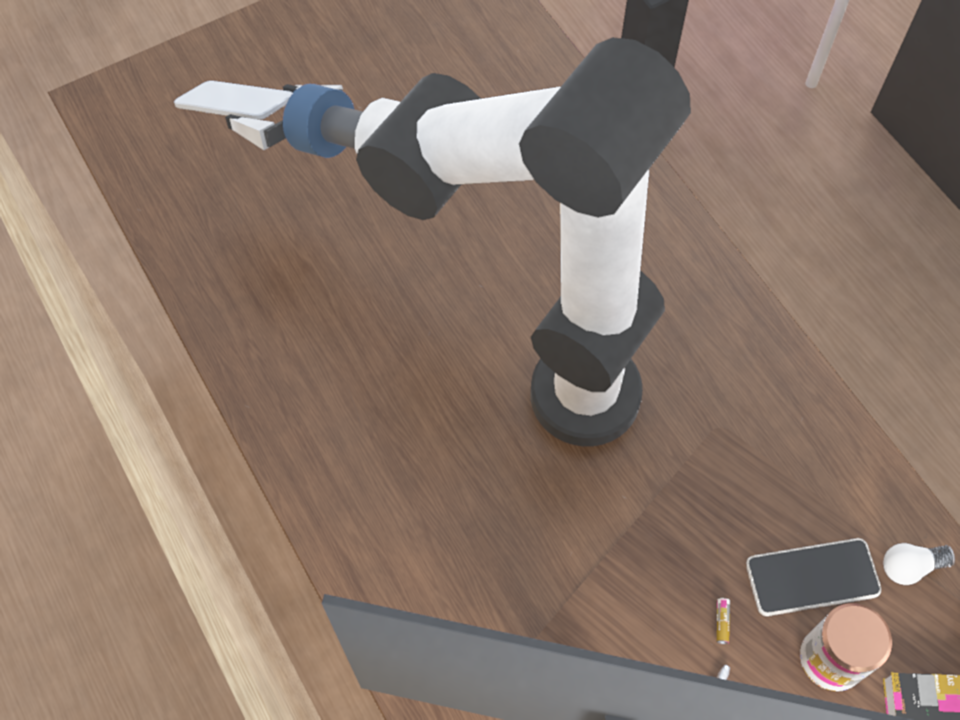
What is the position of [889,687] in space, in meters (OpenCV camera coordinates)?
(0.463, 0.370, 1.358)

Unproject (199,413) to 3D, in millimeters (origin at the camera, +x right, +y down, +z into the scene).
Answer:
(-588, 112, 2518)

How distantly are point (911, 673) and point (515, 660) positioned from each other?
0.59 meters

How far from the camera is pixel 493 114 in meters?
1.14

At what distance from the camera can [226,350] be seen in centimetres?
156.9

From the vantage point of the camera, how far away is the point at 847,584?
1.42 metres

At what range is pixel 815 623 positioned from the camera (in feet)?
4.61

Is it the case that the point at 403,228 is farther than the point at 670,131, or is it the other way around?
the point at 403,228

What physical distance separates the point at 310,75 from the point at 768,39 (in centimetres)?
157.3

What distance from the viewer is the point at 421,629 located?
952mm

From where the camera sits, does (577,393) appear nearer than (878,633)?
No

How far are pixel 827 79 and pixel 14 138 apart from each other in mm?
1946

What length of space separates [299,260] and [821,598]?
0.80 metres

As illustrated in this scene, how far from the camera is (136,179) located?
1689 mm

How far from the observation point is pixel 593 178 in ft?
3.36

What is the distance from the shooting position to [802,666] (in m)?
1.38

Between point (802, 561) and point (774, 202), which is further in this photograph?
point (774, 202)

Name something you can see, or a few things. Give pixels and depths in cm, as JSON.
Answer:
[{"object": "can", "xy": [845, 647], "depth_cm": 128.2}, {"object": "phone", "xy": [233, 100], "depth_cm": 146.0}]
